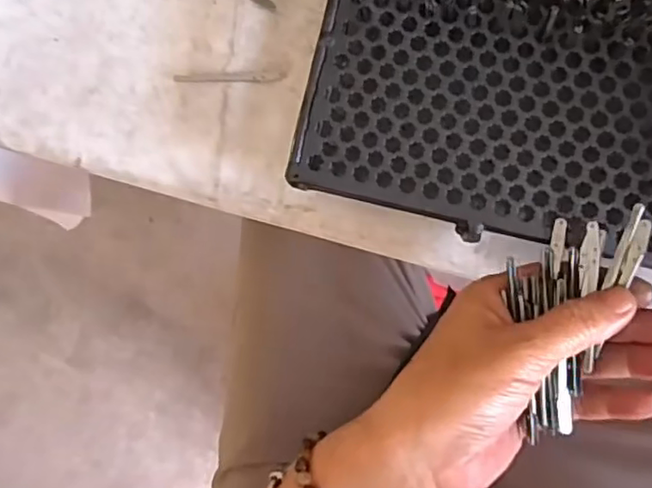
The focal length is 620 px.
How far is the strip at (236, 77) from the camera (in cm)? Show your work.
Edge pixels: (172, 78), (285, 77)
Real size ≈ 6.9 cm
Size in pixels = √((285 - 172)² + (78 - 77)²) = 113 px
Distance from the camera = focal length × real size / size in pixels = 620 × 6.9 / 113 = 37.9 cm
